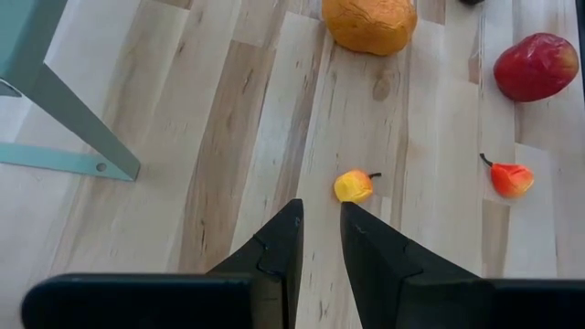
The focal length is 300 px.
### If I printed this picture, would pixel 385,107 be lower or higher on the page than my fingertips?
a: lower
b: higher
b: higher

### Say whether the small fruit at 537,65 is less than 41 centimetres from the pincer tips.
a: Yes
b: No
a: Yes

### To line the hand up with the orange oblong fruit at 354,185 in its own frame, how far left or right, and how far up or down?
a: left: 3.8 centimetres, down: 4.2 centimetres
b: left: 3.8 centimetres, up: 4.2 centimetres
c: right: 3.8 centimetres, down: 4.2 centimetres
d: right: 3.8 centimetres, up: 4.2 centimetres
c: right: 3.8 centimetres, down: 4.2 centimetres

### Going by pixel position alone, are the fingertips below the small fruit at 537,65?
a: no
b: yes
b: yes

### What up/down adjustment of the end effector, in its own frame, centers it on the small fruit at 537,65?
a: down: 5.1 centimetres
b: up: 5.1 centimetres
b: up: 5.1 centimetres

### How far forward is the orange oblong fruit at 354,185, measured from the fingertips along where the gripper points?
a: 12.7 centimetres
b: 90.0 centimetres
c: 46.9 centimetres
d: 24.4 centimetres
a: 12.7 centimetres

